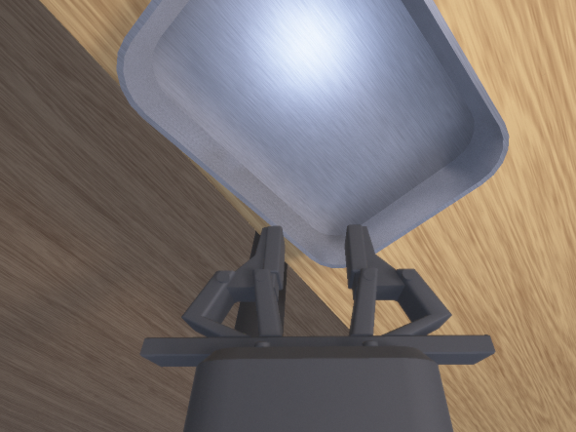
- How far sideways must you move the gripper to be aligned with the surface at (518, 86)? Measure in centimetres. A rough figure will do.
= right by 22
- Distance the end effector must still advance to come level with the bin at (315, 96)? Measure in centimetres. A rough figure will do.
= 21
- How far is it from the fingertips to the surface at (444, 189)? Measure in centimetres. A rough figure will do.
= 25
- Does the TCP fall short of the surface at (518, 86) after 47 centimetres along its heading? Return a boolean.
= False
